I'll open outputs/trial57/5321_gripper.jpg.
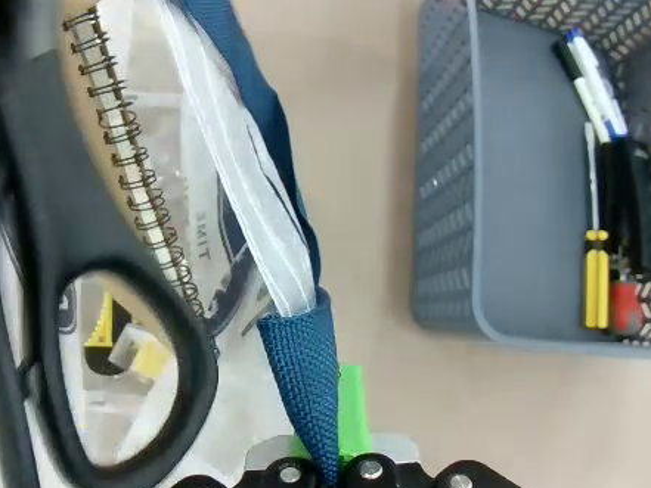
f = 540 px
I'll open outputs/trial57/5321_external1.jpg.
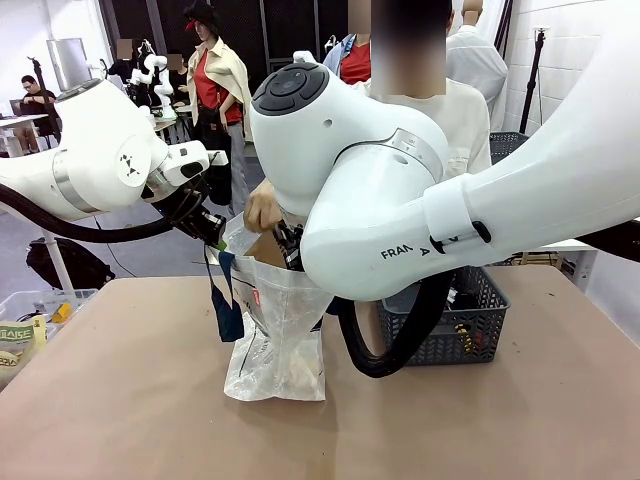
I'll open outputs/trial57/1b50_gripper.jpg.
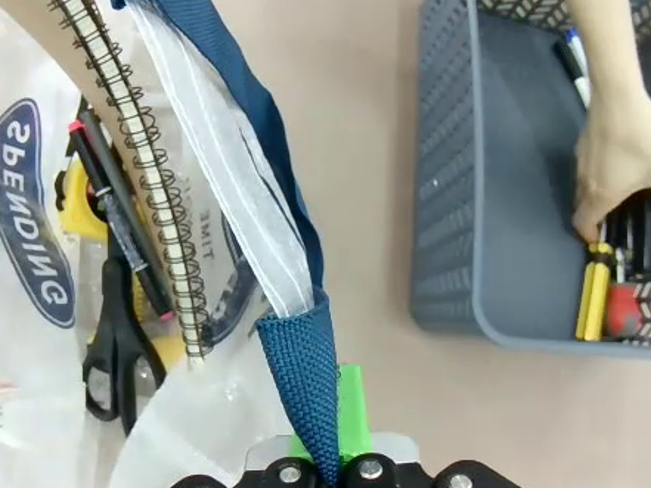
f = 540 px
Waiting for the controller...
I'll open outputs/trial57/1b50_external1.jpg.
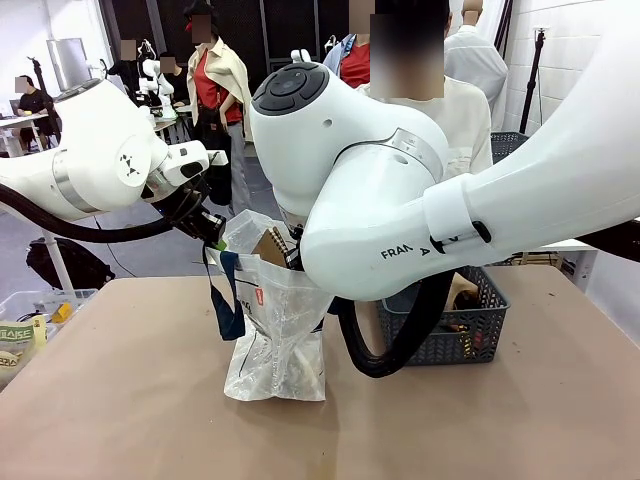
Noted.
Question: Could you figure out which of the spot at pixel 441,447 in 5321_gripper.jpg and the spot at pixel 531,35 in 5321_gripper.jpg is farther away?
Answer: The spot at pixel 531,35 in 5321_gripper.jpg

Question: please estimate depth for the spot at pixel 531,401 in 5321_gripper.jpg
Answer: 0.38 m

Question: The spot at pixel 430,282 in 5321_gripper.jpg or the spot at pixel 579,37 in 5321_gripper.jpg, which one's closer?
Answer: The spot at pixel 430,282 in 5321_gripper.jpg

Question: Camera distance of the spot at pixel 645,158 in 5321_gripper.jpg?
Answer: 0.37 m

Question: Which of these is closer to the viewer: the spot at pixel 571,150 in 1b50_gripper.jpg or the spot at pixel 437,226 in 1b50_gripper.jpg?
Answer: The spot at pixel 437,226 in 1b50_gripper.jpg

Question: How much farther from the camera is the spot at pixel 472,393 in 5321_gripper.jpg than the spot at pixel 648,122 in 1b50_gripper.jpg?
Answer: 0.07 m

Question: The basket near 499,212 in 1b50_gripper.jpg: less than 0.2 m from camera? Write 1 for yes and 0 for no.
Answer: 0

